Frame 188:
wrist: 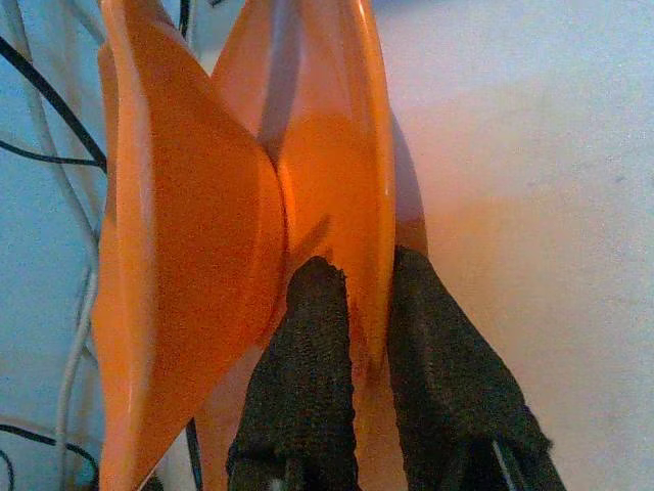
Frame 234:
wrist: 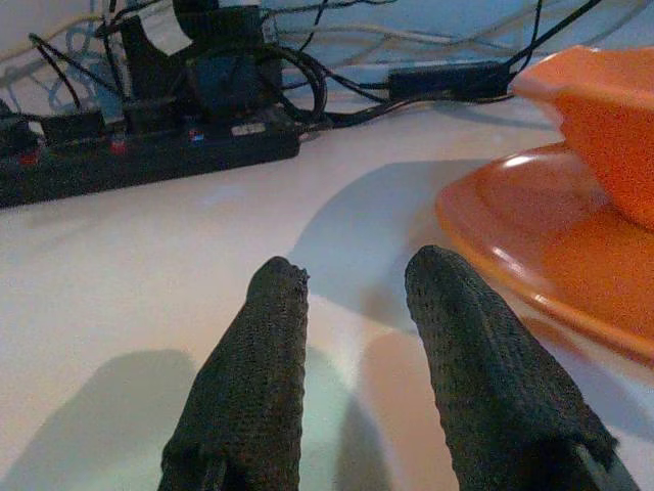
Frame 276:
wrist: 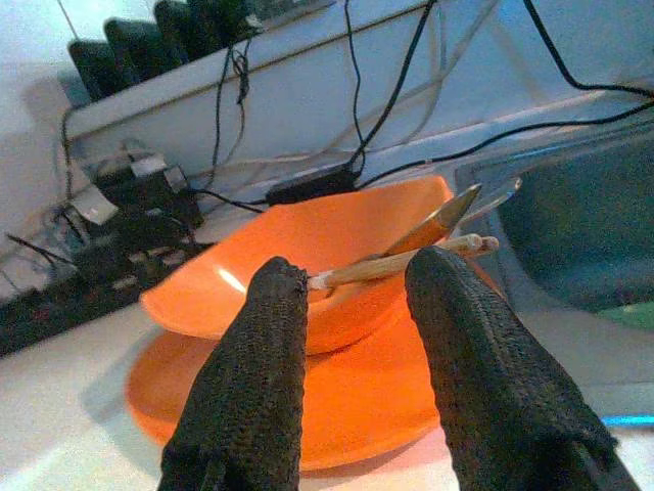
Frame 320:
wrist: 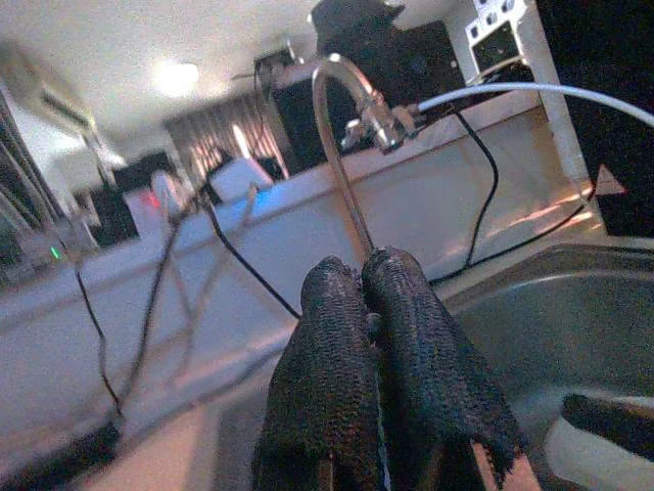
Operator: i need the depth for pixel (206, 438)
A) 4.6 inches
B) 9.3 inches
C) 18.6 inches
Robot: C
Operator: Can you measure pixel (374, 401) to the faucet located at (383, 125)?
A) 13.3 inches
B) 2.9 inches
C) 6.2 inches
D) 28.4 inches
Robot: A
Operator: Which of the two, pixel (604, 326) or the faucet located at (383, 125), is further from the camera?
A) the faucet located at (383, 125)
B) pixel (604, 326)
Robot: B
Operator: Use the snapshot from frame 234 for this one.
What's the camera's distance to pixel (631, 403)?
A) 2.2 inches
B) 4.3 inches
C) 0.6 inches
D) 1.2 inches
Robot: B
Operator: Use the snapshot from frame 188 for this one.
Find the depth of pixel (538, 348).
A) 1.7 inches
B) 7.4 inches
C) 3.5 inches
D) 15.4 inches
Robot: C
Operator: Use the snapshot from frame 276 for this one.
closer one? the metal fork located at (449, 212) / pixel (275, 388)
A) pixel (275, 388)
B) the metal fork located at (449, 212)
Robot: A
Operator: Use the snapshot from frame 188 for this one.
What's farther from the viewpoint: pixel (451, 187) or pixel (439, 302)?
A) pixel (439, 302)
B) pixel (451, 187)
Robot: B
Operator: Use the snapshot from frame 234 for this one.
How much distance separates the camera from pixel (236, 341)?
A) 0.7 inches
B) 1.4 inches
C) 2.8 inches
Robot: C
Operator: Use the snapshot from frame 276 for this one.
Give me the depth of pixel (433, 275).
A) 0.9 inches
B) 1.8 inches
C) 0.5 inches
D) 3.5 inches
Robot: D
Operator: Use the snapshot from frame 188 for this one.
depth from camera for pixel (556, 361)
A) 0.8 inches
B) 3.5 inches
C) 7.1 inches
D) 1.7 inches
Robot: B
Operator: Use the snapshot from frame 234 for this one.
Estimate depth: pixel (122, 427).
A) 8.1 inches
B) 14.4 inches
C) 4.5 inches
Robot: C
